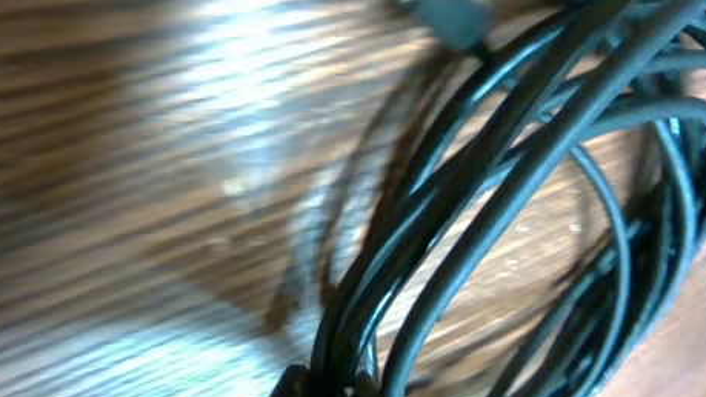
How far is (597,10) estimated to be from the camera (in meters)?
0.088

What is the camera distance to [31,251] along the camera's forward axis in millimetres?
72

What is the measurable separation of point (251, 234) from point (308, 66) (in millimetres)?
31

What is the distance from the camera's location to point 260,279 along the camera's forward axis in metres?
0.094

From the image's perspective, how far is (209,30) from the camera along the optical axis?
0.069 metres

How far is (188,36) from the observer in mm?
68

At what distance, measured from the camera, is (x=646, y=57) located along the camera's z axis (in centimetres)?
8.2

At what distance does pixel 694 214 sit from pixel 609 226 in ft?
0.073

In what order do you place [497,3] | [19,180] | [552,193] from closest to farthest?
[19,180]
[497,3]
[552,193]

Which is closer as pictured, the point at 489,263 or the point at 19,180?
the point at 19,180

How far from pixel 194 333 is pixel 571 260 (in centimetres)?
10.8

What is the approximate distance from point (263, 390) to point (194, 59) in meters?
0.075

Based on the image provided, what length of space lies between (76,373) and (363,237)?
0.192 ft

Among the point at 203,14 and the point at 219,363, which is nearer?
the point at 203,14

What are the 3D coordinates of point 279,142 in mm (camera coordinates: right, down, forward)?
(-12, -9, 83)

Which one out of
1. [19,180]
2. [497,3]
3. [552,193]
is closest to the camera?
[19,180]

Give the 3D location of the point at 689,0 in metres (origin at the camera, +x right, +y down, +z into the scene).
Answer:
(0.056, -0.033, 0.085)

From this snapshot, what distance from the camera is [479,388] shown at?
15.9 cm

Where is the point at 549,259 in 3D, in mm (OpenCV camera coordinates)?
(54, 17, 140)

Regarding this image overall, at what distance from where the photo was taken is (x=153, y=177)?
0.247 feet

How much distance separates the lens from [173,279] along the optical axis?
0.280 feet

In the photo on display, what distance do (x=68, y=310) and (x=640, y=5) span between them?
0.113 meters
